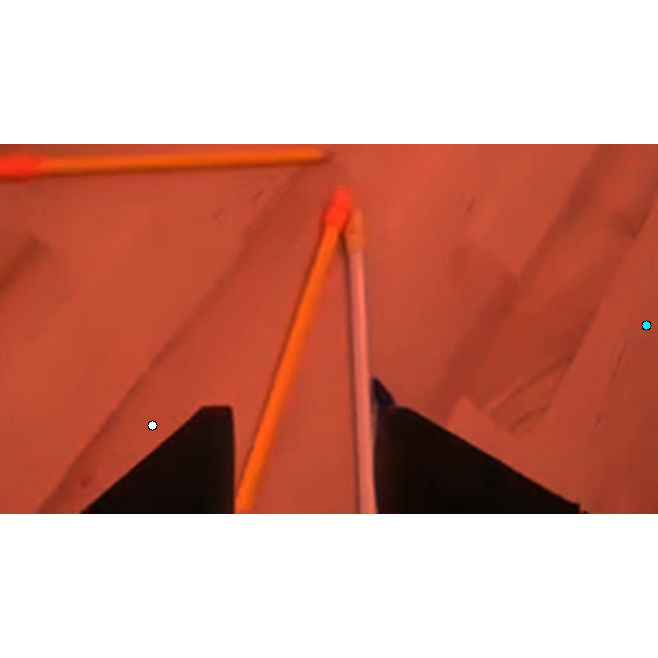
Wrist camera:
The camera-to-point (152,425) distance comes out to 0.382 meters.
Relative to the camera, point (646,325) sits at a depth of 0.513 meters.
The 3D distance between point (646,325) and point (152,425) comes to 0.302 meters.
